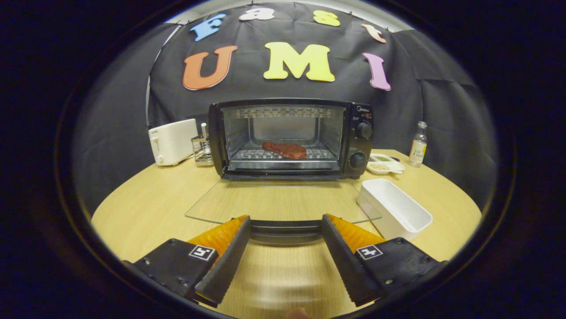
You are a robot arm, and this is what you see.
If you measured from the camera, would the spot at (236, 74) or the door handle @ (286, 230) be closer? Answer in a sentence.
Looking at the spot at (236, 74) and the door handle @ (286, 230), the camera sits closer to the door handle @ (286, 230).
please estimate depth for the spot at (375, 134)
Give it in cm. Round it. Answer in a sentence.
The range from the camera to the spot at (375, 134) is 67 centimetres.
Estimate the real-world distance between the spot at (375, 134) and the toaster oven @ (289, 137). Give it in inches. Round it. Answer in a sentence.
Measured point to point, the spot at (375, 134) and the toaster oven @ (289, 137) are 21 inches apart.
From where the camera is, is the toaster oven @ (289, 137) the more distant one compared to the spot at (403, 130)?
Nope.
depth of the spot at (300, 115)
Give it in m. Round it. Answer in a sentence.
The spot at (300, 115) appears at a camera distance of 0.32 metres.
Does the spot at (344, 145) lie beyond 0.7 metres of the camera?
Nope.
